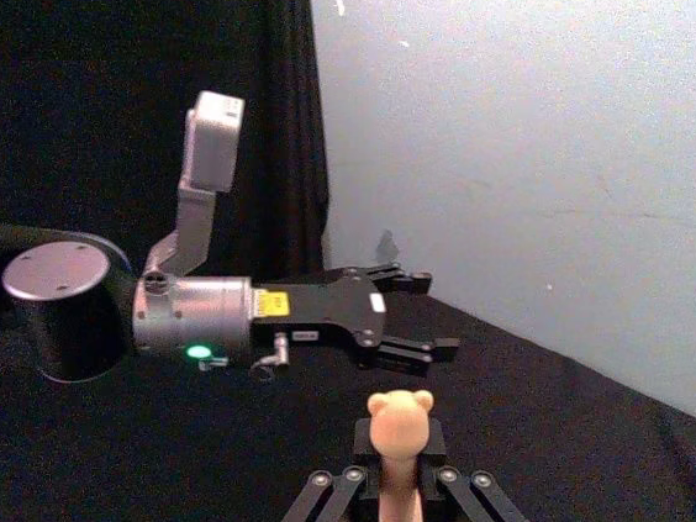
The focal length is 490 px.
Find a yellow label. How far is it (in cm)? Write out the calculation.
Position in the image: (272, 302)
Edge pixels: (257, 303), (288, 303)
Span in pixels = 288 - 257 = 31 px
True span ~ 2.2 cm
Depth = focal length * true span / span in pixels = 490 * 2.2 / 31 = 34.8 cm
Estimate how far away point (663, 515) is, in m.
0.346
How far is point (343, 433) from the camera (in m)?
0.444
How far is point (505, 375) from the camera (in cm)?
53.1
